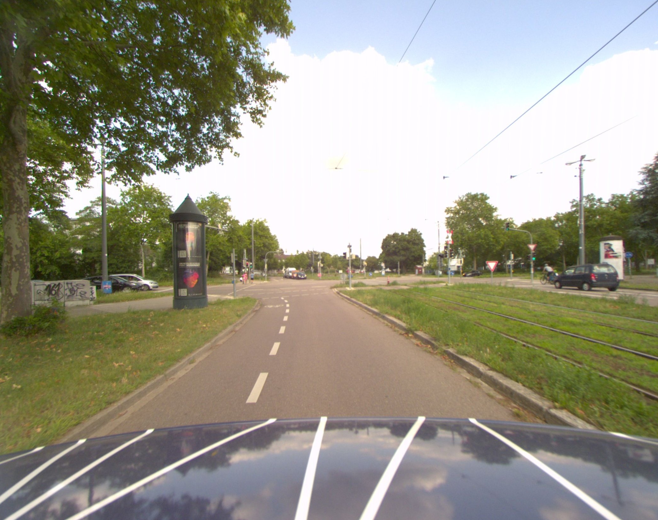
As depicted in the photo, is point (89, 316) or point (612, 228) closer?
point (89, 316)

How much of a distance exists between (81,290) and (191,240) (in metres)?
8.30

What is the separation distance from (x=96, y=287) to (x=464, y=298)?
2032 centimetres

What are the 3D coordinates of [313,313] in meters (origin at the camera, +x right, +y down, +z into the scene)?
(-0.64, 2.16, 11.42)

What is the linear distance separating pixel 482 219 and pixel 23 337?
2763 inches

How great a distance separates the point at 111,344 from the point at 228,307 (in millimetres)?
7102

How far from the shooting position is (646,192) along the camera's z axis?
41.5 metres

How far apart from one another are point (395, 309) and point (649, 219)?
190ft

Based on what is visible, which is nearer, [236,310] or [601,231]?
[236,310]

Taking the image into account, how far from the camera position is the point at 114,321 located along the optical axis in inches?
398

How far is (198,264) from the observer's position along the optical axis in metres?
13.3

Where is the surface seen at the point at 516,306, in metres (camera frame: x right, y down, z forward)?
(7.66, 1.91, 11.87)

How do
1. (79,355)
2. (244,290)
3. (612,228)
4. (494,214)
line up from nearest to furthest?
(79,355)
(244,290)
(612,228)
(494,214)

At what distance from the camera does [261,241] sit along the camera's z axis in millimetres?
59127

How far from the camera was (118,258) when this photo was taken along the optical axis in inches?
1672

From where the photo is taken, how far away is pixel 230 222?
4683cm

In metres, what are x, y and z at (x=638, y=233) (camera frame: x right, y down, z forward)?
(43.02, -3.61, 41.17)

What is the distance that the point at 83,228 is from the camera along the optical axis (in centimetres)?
4014

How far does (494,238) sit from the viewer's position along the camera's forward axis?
202 ft

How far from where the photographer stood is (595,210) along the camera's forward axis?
44.2m

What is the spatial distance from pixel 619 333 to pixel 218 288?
29.6m

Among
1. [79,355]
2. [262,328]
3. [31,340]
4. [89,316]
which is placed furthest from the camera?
[89,316]

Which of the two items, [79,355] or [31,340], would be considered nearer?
[79,355]
